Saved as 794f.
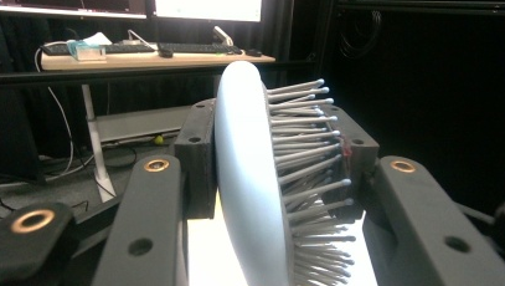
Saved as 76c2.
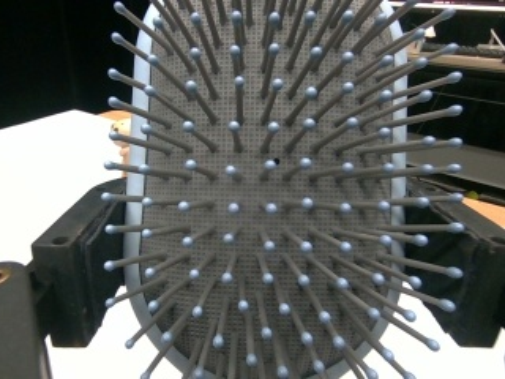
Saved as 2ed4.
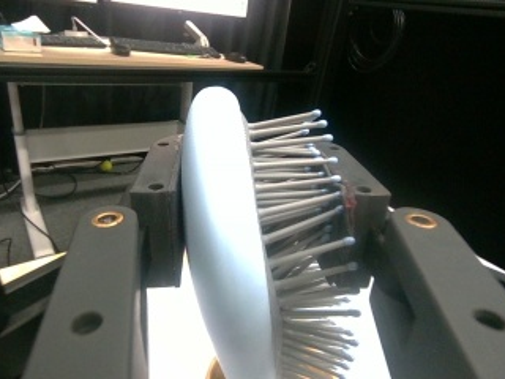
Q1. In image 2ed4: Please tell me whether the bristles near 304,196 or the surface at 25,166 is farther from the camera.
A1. The surface at 25,166.

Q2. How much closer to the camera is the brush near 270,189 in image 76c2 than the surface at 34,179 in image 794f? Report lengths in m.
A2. 1.222 meters.

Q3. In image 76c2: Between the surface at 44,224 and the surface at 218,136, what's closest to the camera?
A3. The surface at 218,136.

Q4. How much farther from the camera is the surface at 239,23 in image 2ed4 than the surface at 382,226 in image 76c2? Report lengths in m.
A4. 1.952 meters.

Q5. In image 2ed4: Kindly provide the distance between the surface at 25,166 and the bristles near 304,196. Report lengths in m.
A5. About 1.576 meters.

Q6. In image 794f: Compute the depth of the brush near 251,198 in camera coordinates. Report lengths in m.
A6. About 0.077 meters.

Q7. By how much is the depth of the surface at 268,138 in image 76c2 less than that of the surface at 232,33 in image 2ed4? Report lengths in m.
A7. 1.958 meters.

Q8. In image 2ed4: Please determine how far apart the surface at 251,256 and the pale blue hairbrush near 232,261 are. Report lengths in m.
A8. About 0.004 meters.

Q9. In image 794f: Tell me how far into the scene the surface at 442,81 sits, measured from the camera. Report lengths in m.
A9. About 1.047 meters.

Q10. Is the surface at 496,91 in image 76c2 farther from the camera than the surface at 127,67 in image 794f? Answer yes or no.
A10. Yes.

